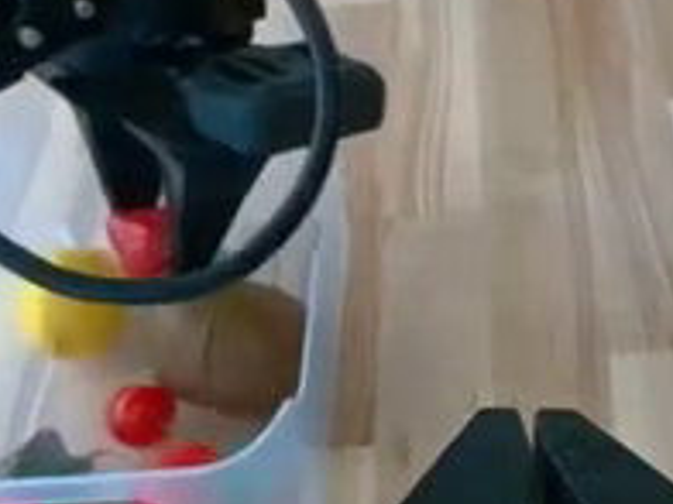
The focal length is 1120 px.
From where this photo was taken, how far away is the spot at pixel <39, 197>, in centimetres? Close to 55.8 cm.
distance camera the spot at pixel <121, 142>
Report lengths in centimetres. That's 38.5 cm.
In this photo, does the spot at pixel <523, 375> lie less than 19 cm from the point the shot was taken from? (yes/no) No
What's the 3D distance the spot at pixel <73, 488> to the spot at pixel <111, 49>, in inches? Around 5.3 in, point to point.
